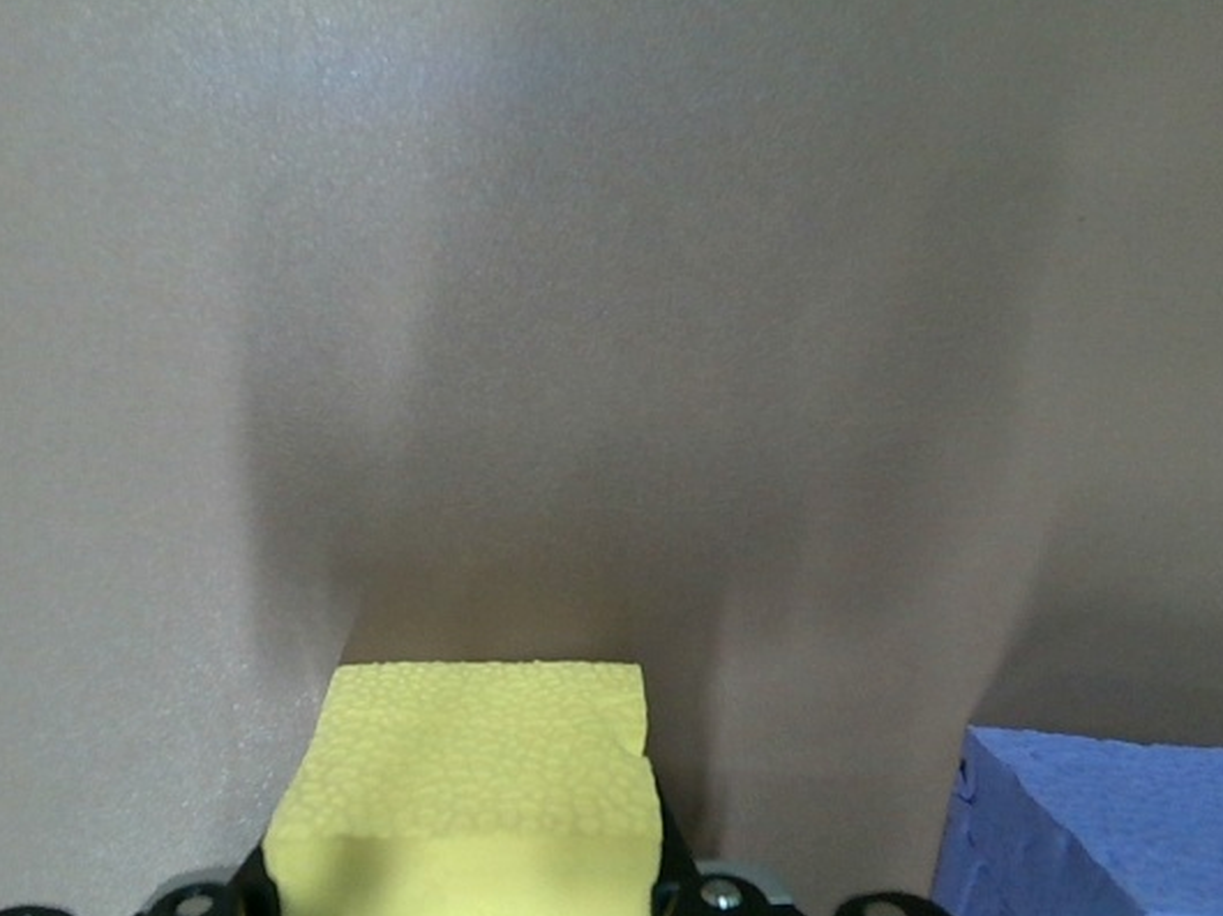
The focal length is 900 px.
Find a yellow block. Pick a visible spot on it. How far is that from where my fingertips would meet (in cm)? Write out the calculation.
Where the fingertips would meet: at (481, 808), depth ≈ 16.4 cm
Yellow block: at (460, 843), depth ≈ 11.7 cm
Forward = object depth − fingertip depth = 11.7 − 16.4 = -4.7 cm
Right of the fingertips ≈ 0.0 cm
Down from the fingertips ≈ -1.2 cm
Straight-line distance = √(forward² + right² + down²) = √((-4.7)² + 0.0² + (-1.2)²) = 4.9 cm
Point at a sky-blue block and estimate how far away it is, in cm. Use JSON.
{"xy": [1106, 866], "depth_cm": 14.2}
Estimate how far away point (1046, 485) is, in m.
0.180
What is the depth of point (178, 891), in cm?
11.5
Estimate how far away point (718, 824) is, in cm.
18.8
